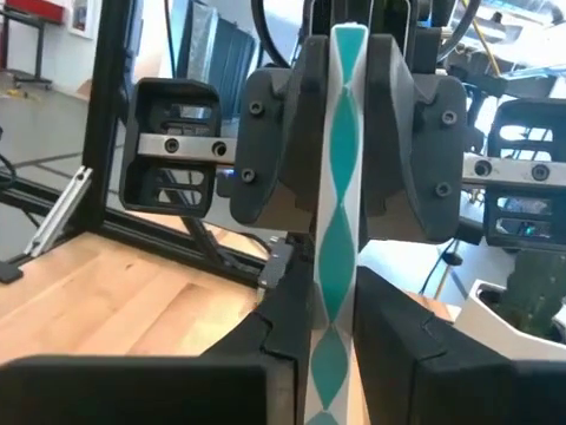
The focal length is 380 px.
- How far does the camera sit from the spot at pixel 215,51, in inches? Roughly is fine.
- approx. 194in
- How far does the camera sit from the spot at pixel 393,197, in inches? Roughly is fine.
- approx. 4in
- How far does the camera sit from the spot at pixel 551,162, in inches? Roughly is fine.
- approx. 5in
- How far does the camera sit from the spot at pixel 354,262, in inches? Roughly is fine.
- approx. 4in
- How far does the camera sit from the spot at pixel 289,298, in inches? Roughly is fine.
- approx. 3in
